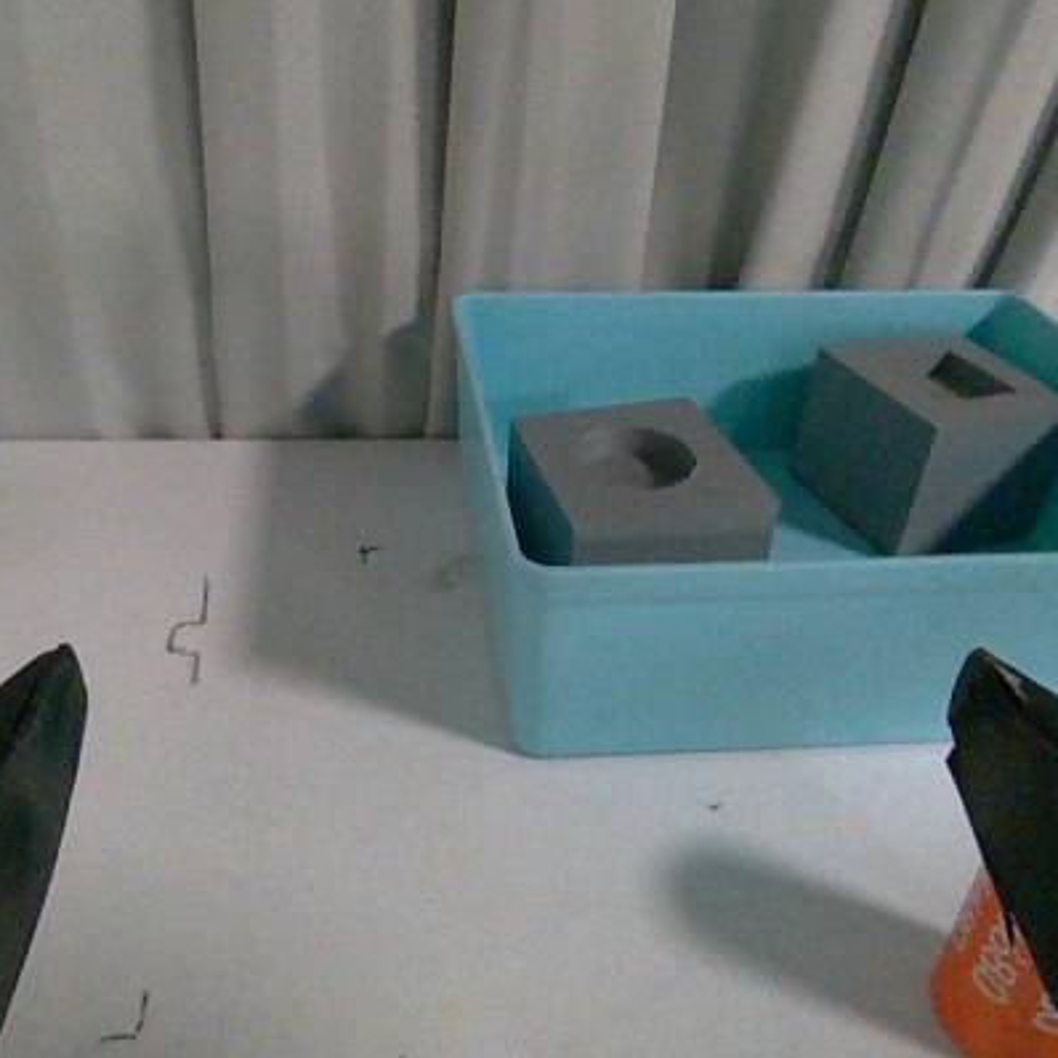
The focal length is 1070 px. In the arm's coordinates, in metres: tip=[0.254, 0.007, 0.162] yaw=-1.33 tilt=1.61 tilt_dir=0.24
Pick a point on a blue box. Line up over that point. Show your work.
Blue box: at (626, 655)
Going straight down, the gripper lands: below the picture
Gap right in the picture ~ 0.082 m
Gap up in the picture ~ 0.227 m
Picture right, in the arm's axes = (cos(yaw), sin(yaw)) = (cos(-1.33), sin(-1.33)) = (0.238, -0.971)
Picture up, in the arm's axes = (-sin(yaw), cos(yaw)) = (0.971, 0.238)
Move = gap right * picture right + gap up * picture up = 0.082 * (0.238, -0.971) + 0.227 * (0.971, 0.238) = (0.240, -0.026) m
Target = tip + move = (0.254, 0.007) + (0.240, -0.026) = (0.494, -0.019) m
Distance to move = sqrt(0.240**2 + (-0.026)**2) = 0.241 m
Lined up to begin with (within 0.02 m)? 0.241 >= 0.02, so no
